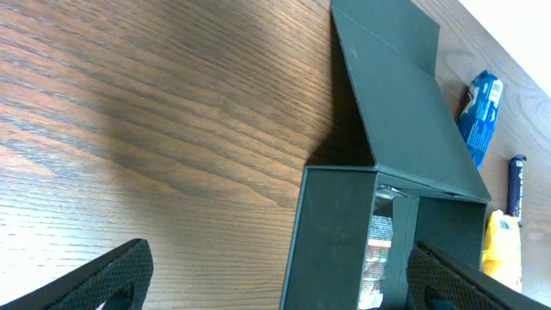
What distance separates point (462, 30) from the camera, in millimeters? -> approx. 442 millimeters
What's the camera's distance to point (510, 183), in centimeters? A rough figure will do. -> approx. 53 centimeters
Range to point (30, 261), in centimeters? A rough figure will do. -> approx. 16 centimeters
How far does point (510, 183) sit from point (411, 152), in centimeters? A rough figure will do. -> approx. 45 centimeters
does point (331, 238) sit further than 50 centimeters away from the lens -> no
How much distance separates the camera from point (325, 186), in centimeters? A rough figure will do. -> approx. 24 centimeters
